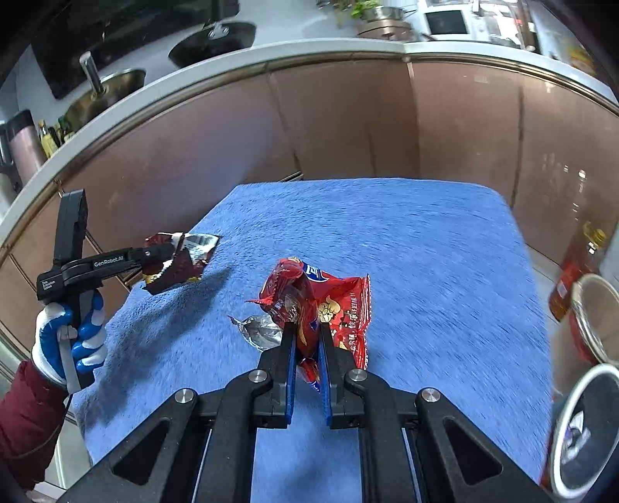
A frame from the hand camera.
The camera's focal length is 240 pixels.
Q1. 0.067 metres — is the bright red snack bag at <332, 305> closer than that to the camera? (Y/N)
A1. N

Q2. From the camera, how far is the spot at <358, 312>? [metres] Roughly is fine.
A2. 0.12 metres

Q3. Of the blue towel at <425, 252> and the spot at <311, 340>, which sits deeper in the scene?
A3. The blue towel at <425, 252>

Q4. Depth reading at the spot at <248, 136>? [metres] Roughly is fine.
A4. 0.51 metres

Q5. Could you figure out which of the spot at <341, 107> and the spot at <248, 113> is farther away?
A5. The spot at <341, 107>

